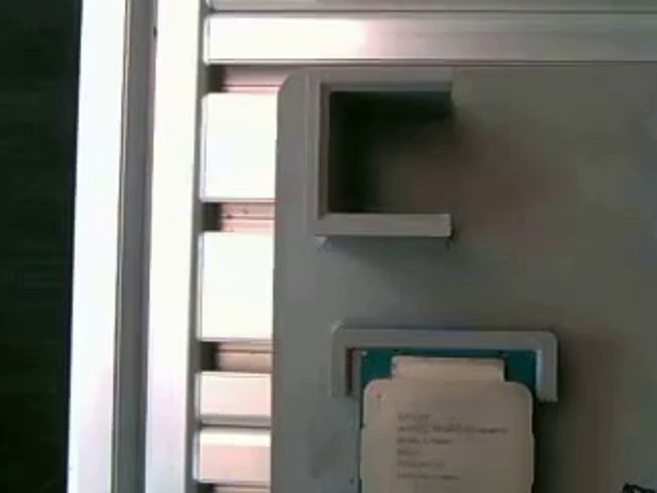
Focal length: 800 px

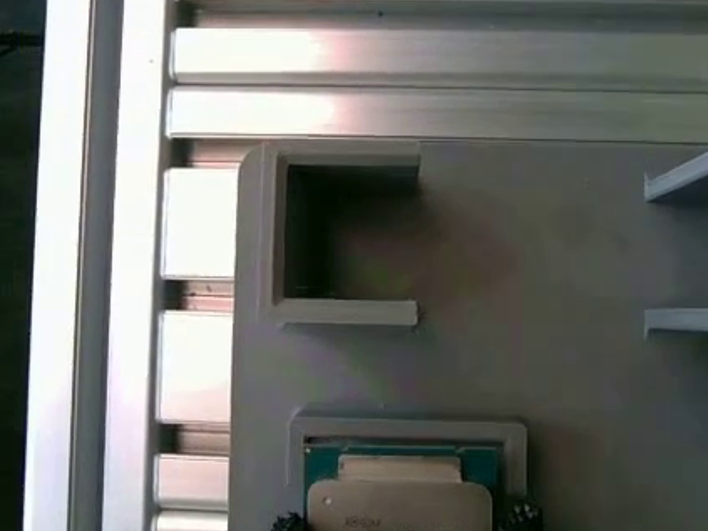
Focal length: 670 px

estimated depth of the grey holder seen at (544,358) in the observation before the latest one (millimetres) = 201
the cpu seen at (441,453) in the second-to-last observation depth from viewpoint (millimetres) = 202
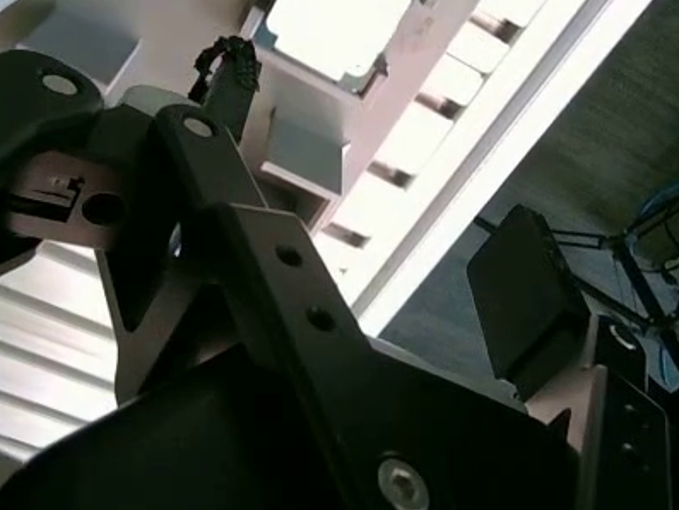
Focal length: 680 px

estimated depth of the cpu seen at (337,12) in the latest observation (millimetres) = 239
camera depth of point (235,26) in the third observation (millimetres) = 258
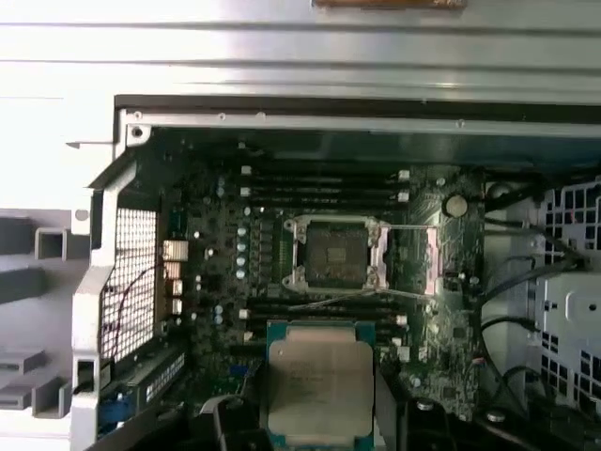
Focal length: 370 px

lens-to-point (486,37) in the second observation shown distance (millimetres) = 184
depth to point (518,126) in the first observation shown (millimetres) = 215
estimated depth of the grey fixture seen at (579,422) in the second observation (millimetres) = 170
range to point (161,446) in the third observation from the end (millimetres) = 185
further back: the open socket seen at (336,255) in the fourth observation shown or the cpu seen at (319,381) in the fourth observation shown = open socket
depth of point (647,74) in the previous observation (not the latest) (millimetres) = 1158
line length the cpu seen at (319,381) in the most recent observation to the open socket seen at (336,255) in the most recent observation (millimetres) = 216
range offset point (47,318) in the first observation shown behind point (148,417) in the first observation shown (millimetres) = 889
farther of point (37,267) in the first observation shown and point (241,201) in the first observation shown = point (37,267) in the first observation shown
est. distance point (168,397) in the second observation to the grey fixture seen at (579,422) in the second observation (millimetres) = 111
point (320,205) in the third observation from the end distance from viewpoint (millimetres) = 176
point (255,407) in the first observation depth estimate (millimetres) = 231
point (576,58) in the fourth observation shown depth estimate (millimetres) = 376
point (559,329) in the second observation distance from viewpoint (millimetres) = 171
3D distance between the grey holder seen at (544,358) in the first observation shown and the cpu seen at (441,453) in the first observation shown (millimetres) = 35
